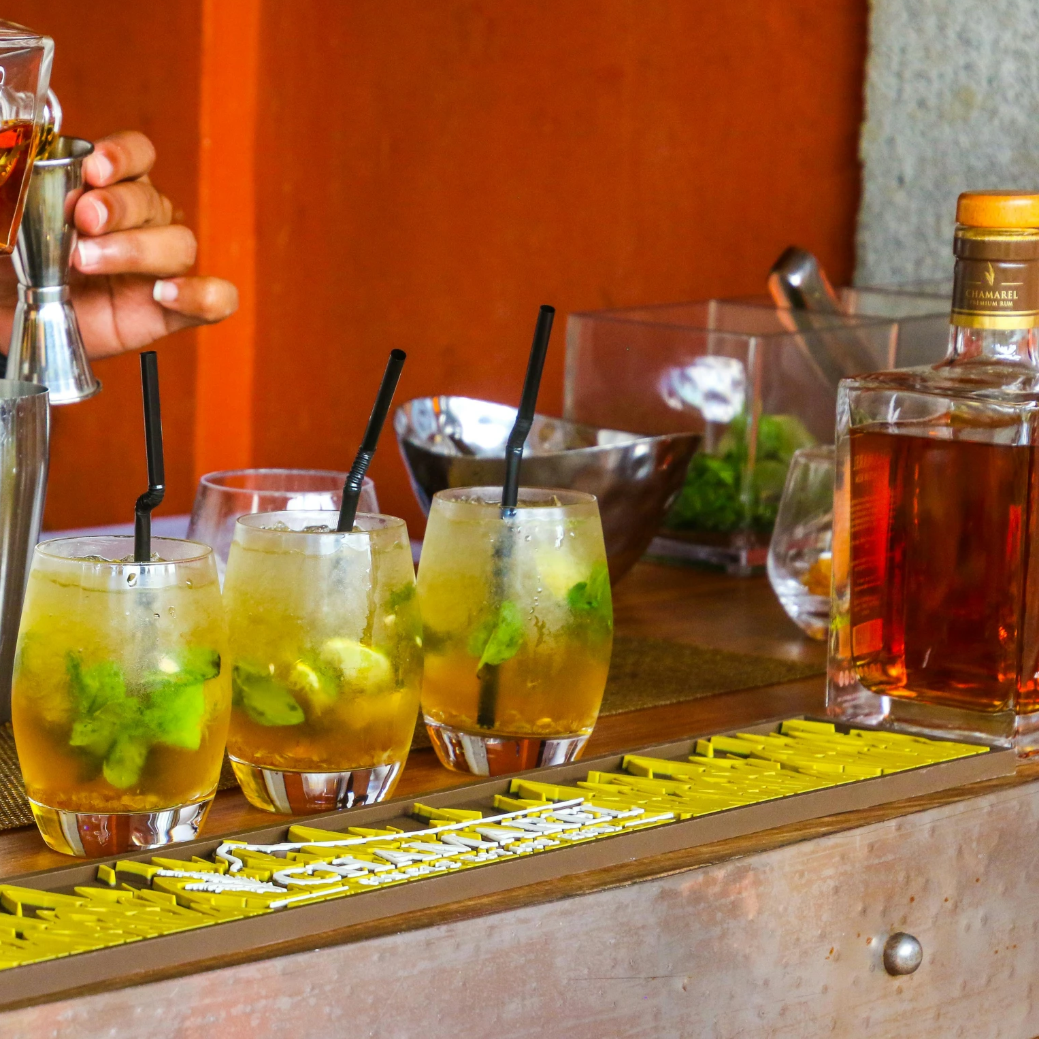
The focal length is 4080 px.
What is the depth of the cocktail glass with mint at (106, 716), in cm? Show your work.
Endpoints: (120, 537), (120, 853)
Real size ≈ 11.6 cm
Size in pixels = 853 − 537 = 316 px
Depth = focal length × real size ÷ size in pixels = 4080 × 11.6 ÷ 316 = 149.8 cm
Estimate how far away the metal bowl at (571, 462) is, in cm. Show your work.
Endpoints: (396, 435), (686, 479)
Real size ≈ 14.0 cm
Size in pixels = √((686 − 396)² + (479 − 435)²) = 293 px
Depth = focal length × real size ÷ size in pixels = 4080 × 14.0 ÷ 293 = 194.9 cm
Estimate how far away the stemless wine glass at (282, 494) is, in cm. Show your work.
Endpoints: (188, 538), (345, 473)
Real size ≈ 7.1 cm
Size in pixels = √((345 − 188)² + (538 − 473)²) = 170 px
Depth = focal length × real size ÷ size in pixels = 4080 × 7.1 ÷ 170 = 170.4 cm
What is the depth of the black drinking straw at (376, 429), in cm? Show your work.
Endpoints: (397, 348), (340, 531)
Real size ≈ 7.3 cm
Size in pixels = √((397 − 340)² + (531 − 348)²) = 192 px
Depth = focal length × real size ÷ size in pixels = 4080 × 7.3 ÷ 192 = 155.1 cm
